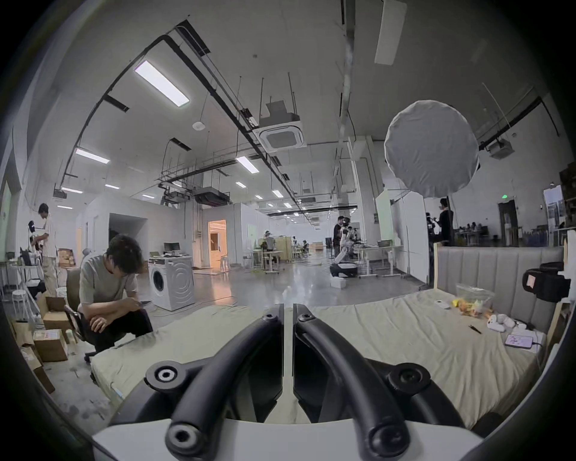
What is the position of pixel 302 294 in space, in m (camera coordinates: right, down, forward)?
(0.278, 1.224, 3.141)

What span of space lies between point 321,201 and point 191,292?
6990mm

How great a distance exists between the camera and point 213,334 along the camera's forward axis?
2.670ft

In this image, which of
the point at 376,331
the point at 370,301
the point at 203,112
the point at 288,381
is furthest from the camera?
the point at 203,112

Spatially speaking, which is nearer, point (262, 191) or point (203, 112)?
point (203, 112)

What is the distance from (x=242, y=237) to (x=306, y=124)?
5.26m

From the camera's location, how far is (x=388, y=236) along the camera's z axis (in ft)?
12.87

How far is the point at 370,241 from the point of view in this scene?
5.61 meters

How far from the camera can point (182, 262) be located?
2418 millimetres

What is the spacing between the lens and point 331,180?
8135 millimetres

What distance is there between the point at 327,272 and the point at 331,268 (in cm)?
84.4

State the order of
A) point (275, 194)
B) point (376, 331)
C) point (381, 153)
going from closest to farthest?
point (376, 331), point (381, 153), point (275, 194)

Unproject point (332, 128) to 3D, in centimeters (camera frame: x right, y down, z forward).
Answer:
(166.5, -389.0, 562.1)

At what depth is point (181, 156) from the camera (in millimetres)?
6234

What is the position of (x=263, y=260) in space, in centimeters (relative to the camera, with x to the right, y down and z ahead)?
(-99.2, 113.5, 663.7)

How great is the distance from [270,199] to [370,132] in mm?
5473

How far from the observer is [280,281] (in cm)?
453.2

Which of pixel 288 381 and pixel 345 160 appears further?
pixel 345 160

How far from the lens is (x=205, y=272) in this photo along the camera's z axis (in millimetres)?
6227

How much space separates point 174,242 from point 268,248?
14.233 ft

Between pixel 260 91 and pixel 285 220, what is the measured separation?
561.7 cm

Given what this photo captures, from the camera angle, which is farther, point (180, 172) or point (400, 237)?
point (180, 172)

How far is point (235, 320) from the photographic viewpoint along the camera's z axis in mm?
1028
